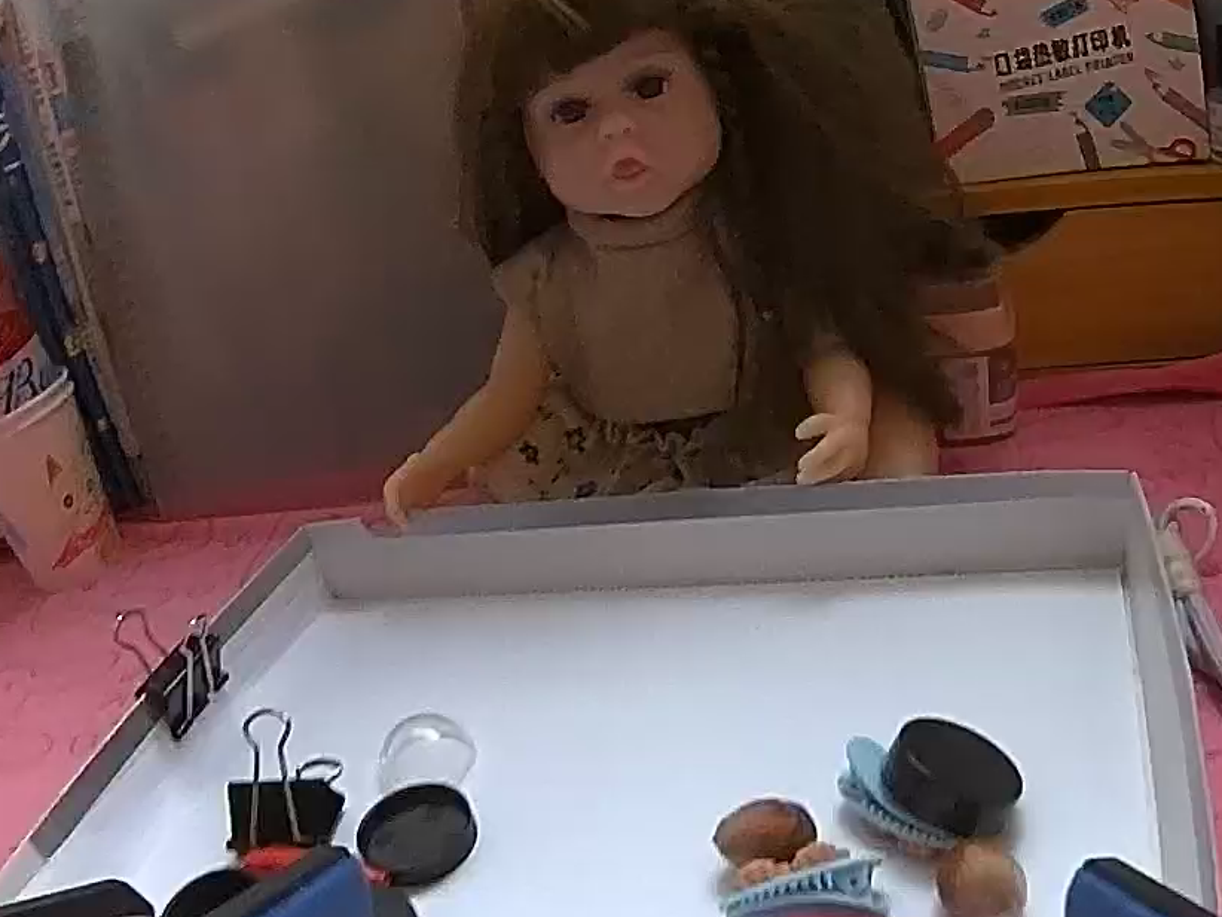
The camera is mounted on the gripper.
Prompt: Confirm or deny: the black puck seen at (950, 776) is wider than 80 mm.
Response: No.

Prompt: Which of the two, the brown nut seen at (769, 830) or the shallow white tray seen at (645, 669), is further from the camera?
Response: The shallow white tray.

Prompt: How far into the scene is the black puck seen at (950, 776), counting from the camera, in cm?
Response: Approximately 25.2 cm.

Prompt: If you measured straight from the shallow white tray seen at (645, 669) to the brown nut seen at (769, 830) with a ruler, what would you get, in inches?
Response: Approximately 3.9 in.

